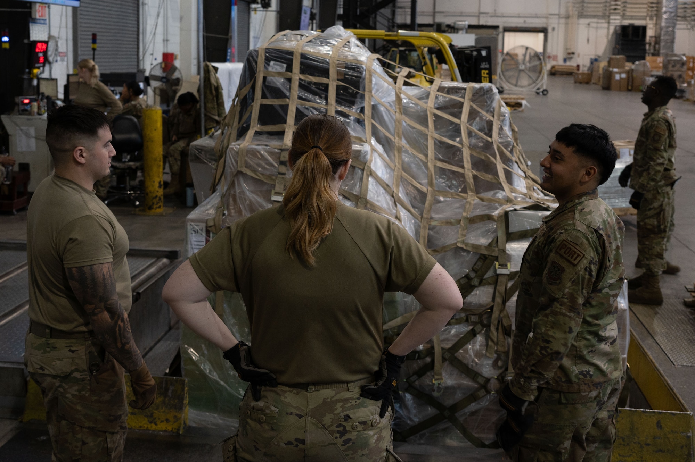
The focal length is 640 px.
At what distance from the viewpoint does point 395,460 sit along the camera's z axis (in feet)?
6.60

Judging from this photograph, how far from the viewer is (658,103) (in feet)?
18.8

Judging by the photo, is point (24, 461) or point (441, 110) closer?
point (24, 461)

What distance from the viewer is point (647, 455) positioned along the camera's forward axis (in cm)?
344

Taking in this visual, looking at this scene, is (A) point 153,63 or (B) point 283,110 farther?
(A) point 153,63

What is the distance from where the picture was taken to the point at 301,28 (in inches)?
682

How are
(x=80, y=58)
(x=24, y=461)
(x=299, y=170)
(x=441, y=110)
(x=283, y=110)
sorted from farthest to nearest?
1. (x=80, y=58)
2. (x=441, y=110)
3. (x=283, y=110)
4. (x=24, y=461)
5. (x=299, y=170)

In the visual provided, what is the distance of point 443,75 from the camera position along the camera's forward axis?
1966 centimetres

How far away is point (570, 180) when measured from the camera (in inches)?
93.0

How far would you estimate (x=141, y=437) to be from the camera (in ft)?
12.3

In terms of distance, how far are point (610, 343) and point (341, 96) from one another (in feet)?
8.23

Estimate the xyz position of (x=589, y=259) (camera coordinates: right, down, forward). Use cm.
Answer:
(84, 10, 223)

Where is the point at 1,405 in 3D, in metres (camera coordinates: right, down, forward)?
(-2.13, 1.08, 3.95)

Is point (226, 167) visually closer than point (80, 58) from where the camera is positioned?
Yes

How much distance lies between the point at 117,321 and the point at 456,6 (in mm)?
38705

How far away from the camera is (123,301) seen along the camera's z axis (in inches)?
103

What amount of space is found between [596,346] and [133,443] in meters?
2.65

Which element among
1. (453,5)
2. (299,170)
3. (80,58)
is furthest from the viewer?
(453,5)

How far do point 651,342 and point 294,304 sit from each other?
437 centimetres

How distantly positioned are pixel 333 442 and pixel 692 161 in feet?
45.8

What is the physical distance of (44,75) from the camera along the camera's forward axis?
1109 cm

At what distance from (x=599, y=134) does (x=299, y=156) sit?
117 centimetres

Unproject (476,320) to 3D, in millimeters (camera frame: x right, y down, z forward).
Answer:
(730, 507, 3604)
